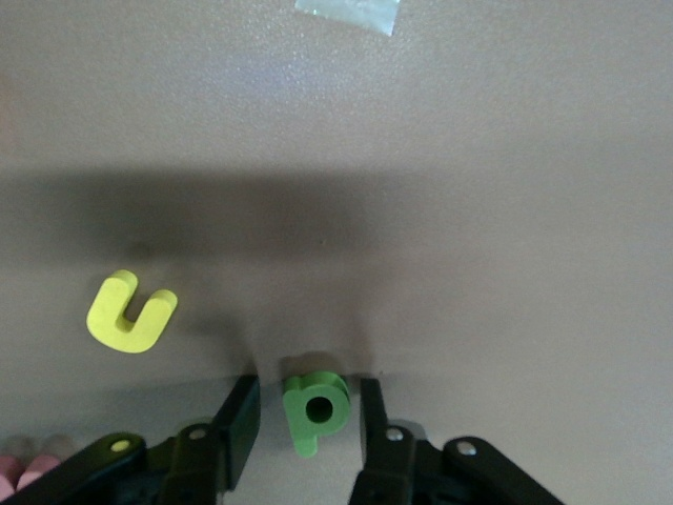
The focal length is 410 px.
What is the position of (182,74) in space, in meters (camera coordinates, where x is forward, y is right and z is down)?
(0.122, -0.047, -0.054)

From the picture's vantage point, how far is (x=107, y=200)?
0.131 m

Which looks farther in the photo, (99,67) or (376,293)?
(376,293)

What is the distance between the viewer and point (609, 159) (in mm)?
143

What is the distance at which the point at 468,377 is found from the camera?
16.4 centimetres

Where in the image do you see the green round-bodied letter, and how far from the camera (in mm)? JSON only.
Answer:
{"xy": [315, 409], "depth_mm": 157}

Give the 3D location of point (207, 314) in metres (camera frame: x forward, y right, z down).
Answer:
(0.146, -0.047, 0.021)

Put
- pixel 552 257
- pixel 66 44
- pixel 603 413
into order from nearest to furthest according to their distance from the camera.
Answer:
pixel 66 44
pixel 552 257
pixel 603 413

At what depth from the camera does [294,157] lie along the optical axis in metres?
0.132

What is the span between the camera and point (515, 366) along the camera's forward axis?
0.165m

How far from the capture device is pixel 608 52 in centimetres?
13.2

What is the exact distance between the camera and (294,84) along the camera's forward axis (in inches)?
4.96

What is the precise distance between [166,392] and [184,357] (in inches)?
0.68

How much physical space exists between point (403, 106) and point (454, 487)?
11.1cm

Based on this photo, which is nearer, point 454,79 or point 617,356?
point 454,79

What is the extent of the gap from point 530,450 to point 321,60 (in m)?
0.181

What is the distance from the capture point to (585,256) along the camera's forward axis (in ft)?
0.503

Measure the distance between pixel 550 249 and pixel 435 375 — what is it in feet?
0.214
